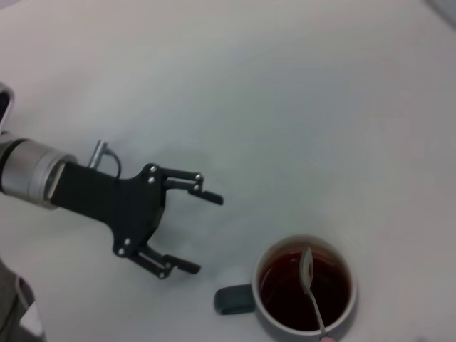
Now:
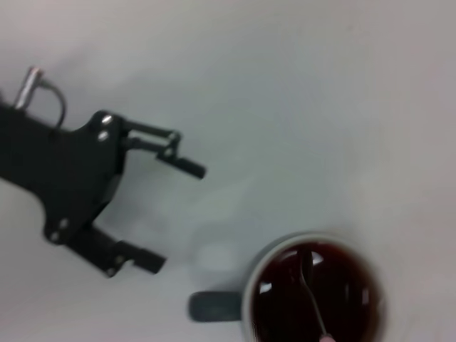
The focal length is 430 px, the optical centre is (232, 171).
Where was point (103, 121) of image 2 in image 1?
[151, 169]
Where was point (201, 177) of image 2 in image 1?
[220, 204]
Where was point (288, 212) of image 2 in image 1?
[287, 230]
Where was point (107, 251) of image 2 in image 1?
[158, 261]
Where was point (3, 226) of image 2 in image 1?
[74, 263]
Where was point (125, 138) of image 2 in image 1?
[166, 180]
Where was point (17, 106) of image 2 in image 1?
[90, 166]
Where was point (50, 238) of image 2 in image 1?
[118, 253]
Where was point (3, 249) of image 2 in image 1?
[75, 280]
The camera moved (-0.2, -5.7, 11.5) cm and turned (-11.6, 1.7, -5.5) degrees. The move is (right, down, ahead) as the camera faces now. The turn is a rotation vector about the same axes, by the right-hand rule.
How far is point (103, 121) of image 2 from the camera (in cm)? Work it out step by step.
Same point in image 1: (151, 169)
Lens distortion: small
With the camera's turn undone = (151, 169) rotated by (11.6, -1.7, 5.5) degrees = (140, 72)
Parallax in y = 72 - 121 = -49 px
Pixels from centre = 72 - 171 = -99 px
Depth = (focal length * move down - pixels from centre * move ahead) / parallax = (430 * (-5.7) - (-99) * 11.5) / (-49) = (-2451 - (-1138.5)) / (-49) = -1312.5 / (-49) = 26.8 cm
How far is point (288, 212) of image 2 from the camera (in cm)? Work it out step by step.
Same point in image 1: (287, 230)
Lens distortion: small
With the camera's turn undone = (287, 230) rotated by (11.6, -1.7, 5.5) degrees = (272, 147)
Parallax in y = 147 - 212 = -65 px
Pixels from centre = 147 - 171 = -24 px
Depth = (focal length * move down - pixels from centre * move ahead) / parallax = (430 * (-5.7) - (-24) * 11.5) / (-65) = (-2451 - (-276)) / (-65) = -2175 / (-65) = 33.5 cm
